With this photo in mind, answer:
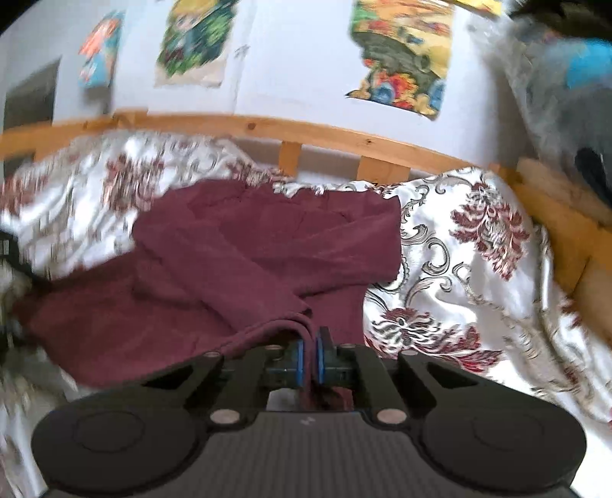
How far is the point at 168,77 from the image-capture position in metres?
0.641

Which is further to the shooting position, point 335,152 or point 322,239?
point 335,152

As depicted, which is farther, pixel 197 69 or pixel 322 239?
pixel 197 69

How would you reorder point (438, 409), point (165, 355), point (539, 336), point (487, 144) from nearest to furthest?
1. point (438, 409)
2. point (165, 355)
3. point (539, 336)
4. point (487, 144)

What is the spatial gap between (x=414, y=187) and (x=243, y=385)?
0.548 metres

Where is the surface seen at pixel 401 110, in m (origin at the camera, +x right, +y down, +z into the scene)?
(0.225, -0.382, 0.597)

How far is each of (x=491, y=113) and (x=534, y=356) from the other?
2.035ft

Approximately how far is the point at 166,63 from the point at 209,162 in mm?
434

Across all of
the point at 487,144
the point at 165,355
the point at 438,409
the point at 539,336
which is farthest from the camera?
the point at 487,144

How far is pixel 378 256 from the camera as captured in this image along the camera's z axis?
37.6 centimetres

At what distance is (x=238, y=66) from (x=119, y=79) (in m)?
0.476

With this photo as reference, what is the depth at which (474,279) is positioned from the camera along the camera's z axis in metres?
0.332

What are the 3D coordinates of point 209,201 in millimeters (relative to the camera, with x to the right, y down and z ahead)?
(-187, -121, 497)

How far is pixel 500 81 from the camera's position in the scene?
487 millimetres

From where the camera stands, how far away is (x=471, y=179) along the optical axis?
456 millimetres

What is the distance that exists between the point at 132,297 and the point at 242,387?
0.903ft

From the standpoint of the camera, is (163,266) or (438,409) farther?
(163,266)

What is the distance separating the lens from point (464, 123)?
57.0 centimetres

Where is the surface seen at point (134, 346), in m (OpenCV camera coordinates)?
(-0.162, 0.074, 0.219)

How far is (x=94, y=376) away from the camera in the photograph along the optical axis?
0.595ft

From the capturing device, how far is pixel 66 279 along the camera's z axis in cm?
24.8

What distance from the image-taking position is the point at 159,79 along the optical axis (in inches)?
25.44

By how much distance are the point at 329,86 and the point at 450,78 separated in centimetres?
30.8
